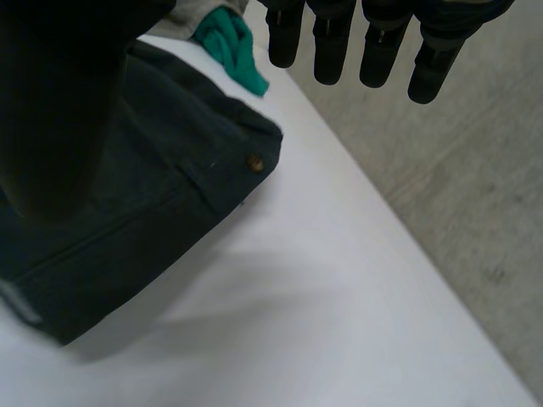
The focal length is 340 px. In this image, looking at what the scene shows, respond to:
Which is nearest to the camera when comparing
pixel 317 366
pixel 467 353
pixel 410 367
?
pixel 317 366

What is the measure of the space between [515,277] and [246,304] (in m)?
0.454

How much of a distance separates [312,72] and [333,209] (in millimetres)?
479

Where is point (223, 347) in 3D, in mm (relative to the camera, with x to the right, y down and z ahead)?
(-31, 102, 231)

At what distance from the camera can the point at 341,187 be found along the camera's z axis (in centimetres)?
56.5

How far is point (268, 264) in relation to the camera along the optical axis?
1.044 ft

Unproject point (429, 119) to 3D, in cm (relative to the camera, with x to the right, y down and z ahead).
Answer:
(29.9, -15.0, 61.6)

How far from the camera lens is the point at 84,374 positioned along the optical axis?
17.4 cm

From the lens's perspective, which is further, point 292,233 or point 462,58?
point 462,58

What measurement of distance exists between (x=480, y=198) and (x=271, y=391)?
486mm

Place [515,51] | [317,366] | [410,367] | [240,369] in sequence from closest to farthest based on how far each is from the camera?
[240,369] → [317,366] → [410,367] → [515,51]

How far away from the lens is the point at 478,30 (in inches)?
22.22

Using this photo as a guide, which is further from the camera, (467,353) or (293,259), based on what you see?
(467,353)

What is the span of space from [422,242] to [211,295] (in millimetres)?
474

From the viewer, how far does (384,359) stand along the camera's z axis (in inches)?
12.70

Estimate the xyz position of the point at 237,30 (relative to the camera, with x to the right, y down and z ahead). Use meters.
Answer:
(-0.055, -0.310, 0.603)

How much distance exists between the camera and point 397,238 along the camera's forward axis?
0.564 metres

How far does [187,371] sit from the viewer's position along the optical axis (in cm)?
20.5

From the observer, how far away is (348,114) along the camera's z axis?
0.747m

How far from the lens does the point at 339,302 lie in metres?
0.344

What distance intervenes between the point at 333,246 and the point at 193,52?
15.91 inches

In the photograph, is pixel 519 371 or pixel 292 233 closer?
pixel 292 233

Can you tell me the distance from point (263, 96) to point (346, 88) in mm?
232
